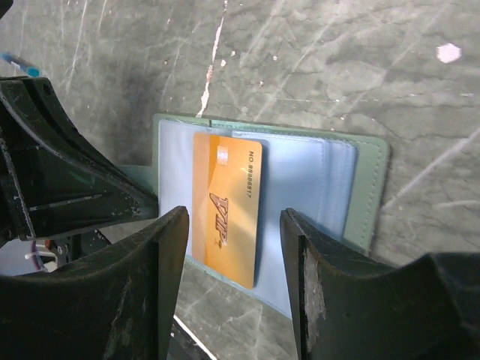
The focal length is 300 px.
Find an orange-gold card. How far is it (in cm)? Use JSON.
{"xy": [227, 163], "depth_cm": 16.7}
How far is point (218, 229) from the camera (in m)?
0.18
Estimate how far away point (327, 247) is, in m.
0.09
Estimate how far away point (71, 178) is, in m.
0.19
